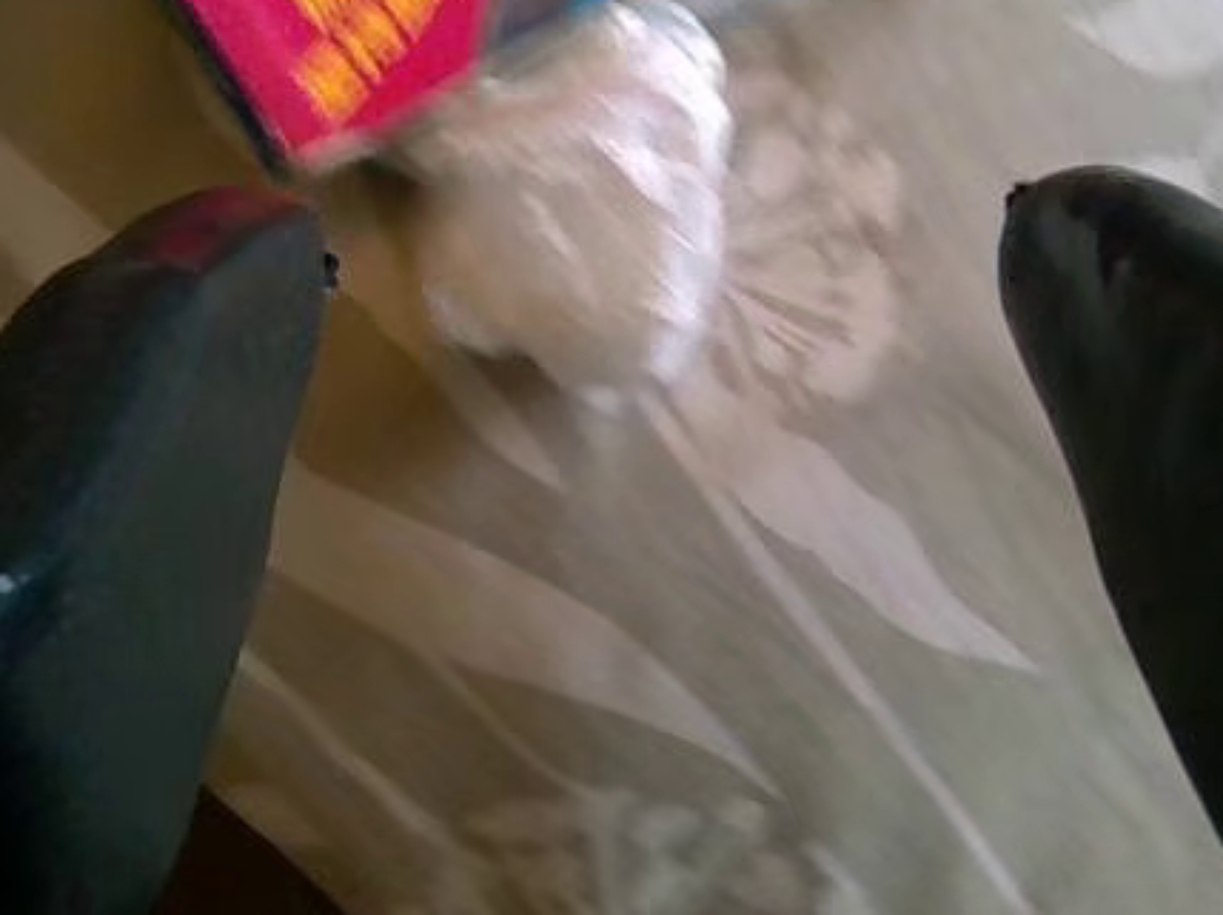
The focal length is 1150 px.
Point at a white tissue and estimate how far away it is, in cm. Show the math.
Pixel: (571, 252)
Endpoints: (425, 207), (719, 193)
Span in the image = √((719 - 425)² + (207 - 193)²) = 294 px
Actual span ≈ 3.6 cm
Distance = focal length · actual span / span in the image = 1150 · 3.6 / 294 = 14.1 cm
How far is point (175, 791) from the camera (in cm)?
7.2
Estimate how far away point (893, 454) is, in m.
0.166
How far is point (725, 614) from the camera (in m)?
0.162
